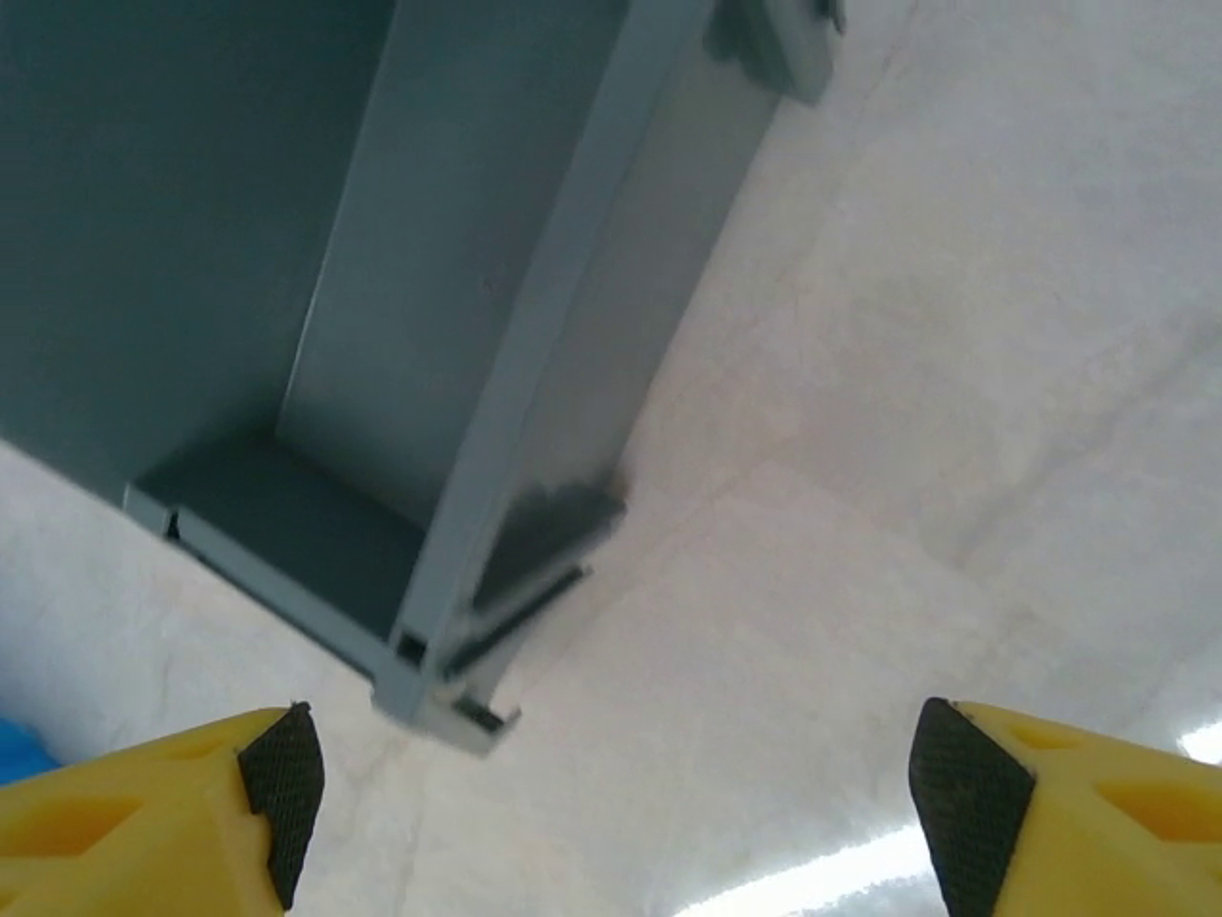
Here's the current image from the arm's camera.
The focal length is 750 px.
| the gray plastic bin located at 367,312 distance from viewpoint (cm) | 26.6 |
